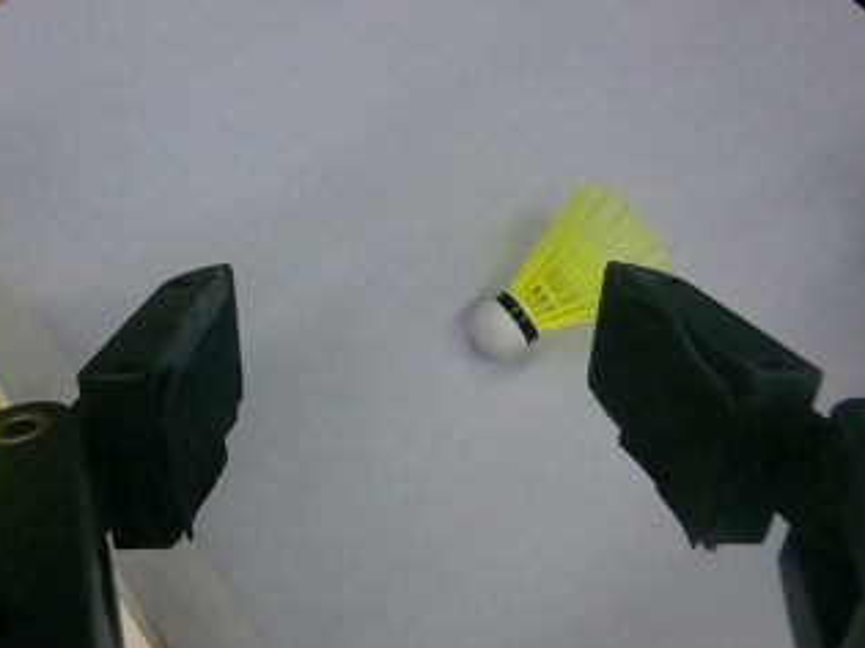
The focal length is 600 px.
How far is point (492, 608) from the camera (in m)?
0.246
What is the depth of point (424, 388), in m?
0.271
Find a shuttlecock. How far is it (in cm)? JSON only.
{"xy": [564, 275], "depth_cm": 25.5}
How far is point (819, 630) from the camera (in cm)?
6.3
